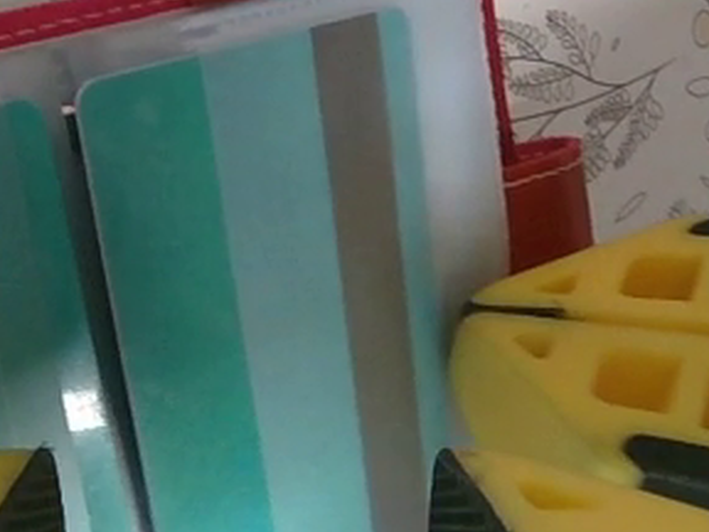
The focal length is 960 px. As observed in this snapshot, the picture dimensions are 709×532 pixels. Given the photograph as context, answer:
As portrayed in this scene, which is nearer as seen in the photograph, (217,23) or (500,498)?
(500,498)

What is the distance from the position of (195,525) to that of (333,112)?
0.058 metres

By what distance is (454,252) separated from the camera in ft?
0.495

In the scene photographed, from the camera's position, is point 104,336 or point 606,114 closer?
point 104,336

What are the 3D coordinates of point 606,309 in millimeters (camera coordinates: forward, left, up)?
(142, -35, -6)

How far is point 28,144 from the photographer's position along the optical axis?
104 mm

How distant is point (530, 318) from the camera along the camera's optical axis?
14.6 cm

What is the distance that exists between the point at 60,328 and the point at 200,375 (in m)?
0.021

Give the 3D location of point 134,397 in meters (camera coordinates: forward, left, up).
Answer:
(0.118, 0.027, -0.016)

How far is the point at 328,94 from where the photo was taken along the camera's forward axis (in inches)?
5.13

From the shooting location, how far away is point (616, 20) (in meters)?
0.189

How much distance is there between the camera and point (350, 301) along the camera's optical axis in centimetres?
13.9

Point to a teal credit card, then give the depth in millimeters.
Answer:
[244,289], 127 millimeters

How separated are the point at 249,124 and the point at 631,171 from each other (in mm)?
104

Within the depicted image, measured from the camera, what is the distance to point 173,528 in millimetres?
126

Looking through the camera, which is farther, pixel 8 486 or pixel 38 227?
pixel 38 227

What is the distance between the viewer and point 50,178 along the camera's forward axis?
0.349 feet

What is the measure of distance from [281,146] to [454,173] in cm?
3.2
